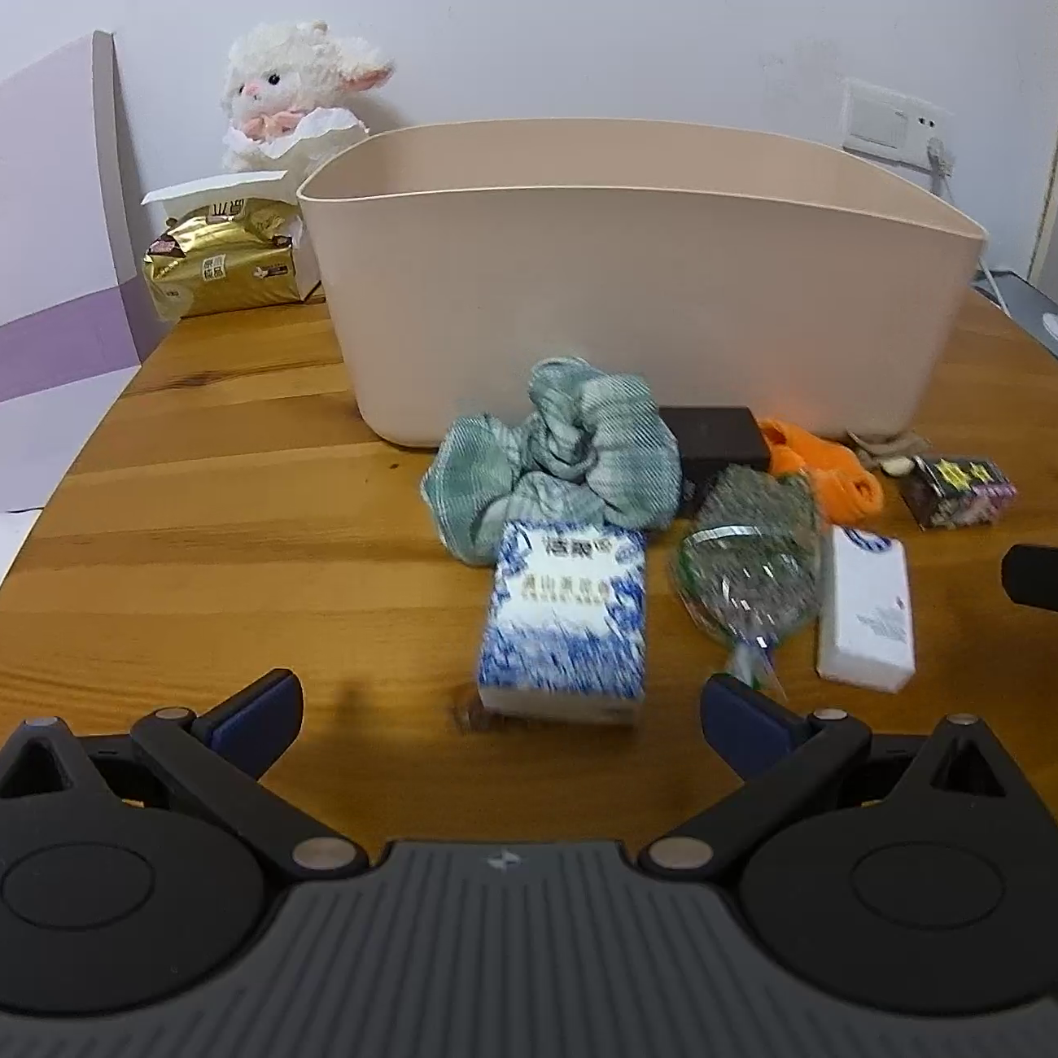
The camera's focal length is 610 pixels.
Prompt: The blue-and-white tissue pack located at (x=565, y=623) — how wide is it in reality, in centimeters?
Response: 4.7 centimeters

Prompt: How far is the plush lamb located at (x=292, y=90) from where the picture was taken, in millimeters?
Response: 386 millimeters

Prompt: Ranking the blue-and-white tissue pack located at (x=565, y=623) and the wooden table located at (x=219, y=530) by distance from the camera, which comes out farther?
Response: The wooden table

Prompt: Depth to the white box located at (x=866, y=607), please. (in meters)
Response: 0.178 meters

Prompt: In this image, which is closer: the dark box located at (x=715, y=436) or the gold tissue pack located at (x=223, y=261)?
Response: The dark box

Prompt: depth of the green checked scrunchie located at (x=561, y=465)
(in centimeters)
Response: 21.5 centimeters

